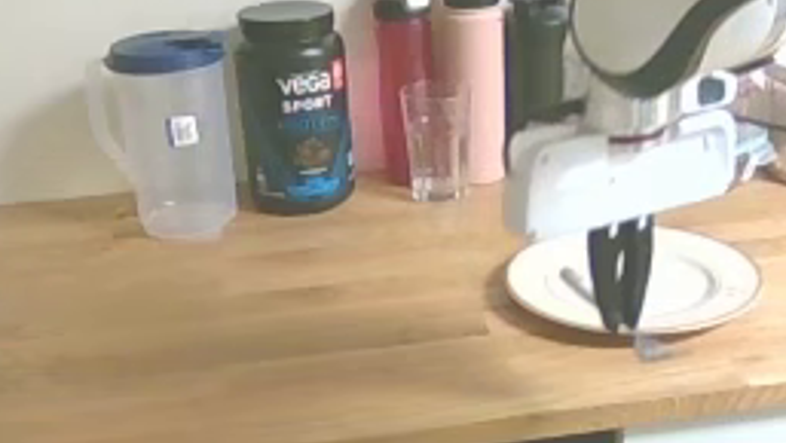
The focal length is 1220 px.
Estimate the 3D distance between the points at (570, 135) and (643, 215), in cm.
10.4
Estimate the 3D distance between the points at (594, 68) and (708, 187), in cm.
23.8
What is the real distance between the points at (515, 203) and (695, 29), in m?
0.220
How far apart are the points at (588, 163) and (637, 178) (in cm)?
4.8
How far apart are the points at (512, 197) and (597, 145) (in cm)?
7.3
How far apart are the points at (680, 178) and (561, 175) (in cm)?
11.1
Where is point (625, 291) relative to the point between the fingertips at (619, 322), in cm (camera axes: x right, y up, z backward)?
0.2, 2.4, 2.4
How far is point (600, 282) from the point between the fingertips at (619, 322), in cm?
4.1
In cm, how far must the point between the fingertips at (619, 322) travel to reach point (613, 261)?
6.3
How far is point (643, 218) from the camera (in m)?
0.951
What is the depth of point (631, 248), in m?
0.957
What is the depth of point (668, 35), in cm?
72.0
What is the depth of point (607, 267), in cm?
95.4
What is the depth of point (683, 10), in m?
0.710
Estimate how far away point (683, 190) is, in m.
0.952
